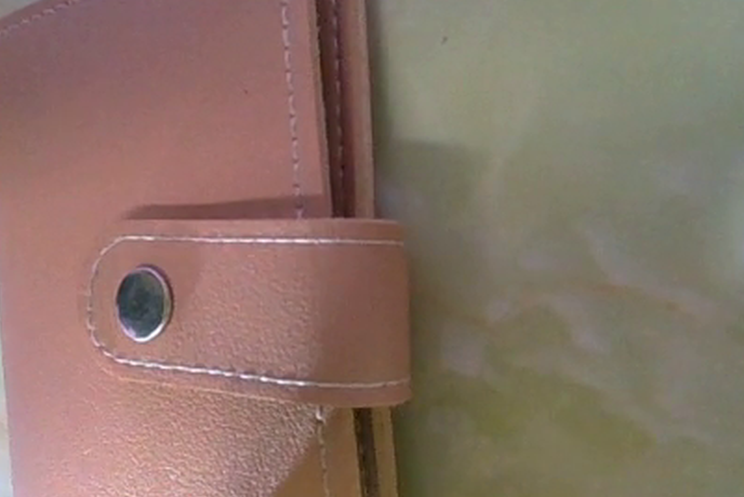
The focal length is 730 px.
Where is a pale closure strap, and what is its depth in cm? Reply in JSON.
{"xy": [287, 309], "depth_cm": 8.5}
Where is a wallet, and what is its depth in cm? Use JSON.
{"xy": [205, 278], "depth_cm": 9.1}
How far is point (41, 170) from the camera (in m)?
0.117
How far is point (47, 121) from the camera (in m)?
0.117
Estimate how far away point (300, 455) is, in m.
0.090
